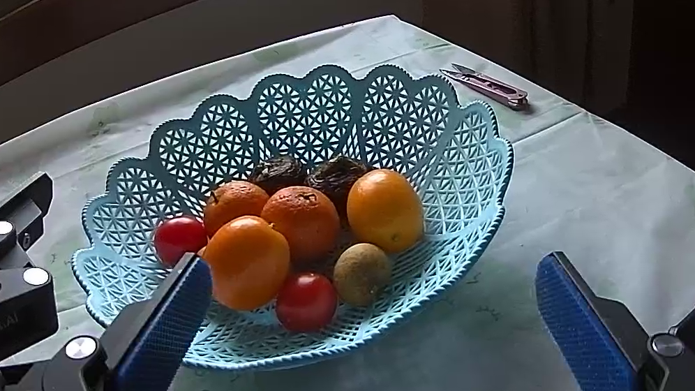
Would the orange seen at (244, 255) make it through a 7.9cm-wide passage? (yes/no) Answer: yes
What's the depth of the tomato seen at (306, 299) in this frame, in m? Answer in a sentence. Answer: The camera is separated from the tomato seen at (306, 299) by 0.164m.
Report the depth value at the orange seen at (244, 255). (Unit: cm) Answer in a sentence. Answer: From the viewpoint of this photo, the orange seen at (244, 255) is 16.3cm away.
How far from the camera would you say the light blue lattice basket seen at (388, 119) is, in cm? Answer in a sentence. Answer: Seen from the camera, the light blue lattice basket seen at (388, 119) lies at a depth of 25.8cm.
